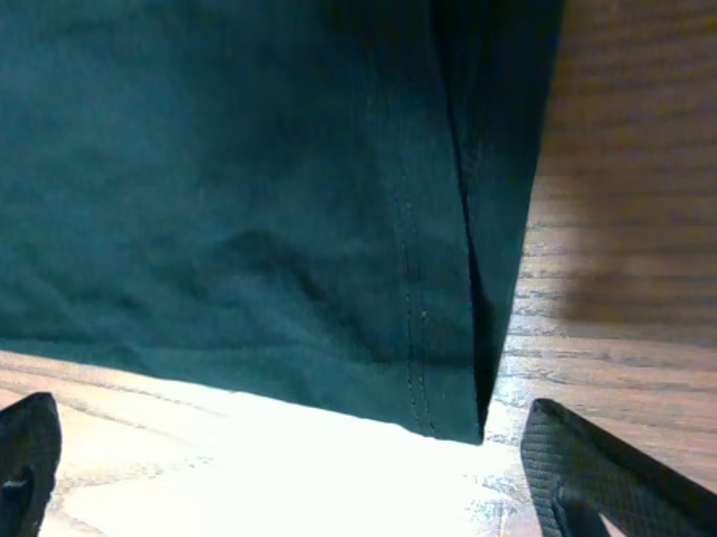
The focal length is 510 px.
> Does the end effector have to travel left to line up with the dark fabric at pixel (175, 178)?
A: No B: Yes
B: Yes
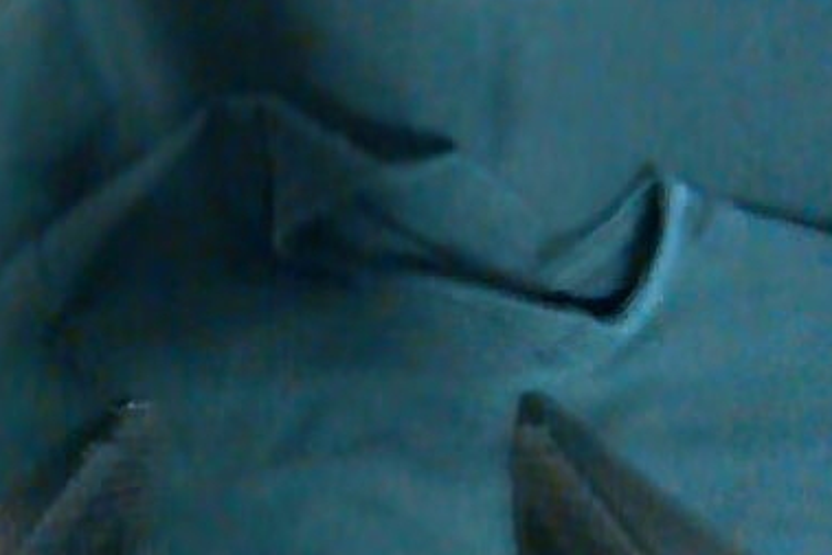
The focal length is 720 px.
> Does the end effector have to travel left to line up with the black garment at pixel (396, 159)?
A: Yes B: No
B: No
